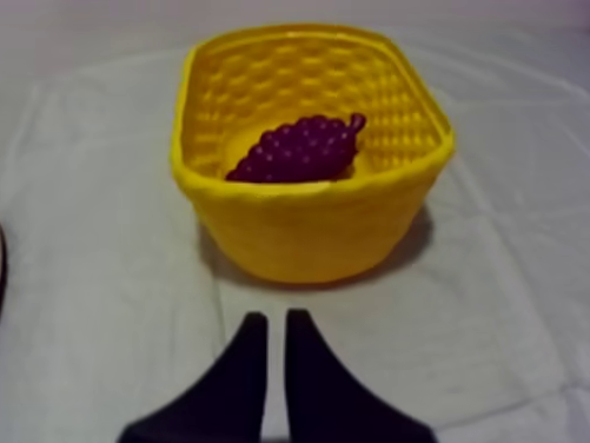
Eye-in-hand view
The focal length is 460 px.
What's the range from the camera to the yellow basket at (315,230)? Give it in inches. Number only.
10.6
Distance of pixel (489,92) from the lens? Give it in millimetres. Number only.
503
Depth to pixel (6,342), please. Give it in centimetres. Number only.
29.5
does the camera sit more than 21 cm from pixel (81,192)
yes
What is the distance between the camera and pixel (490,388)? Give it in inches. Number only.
10.5
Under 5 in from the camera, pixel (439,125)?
no
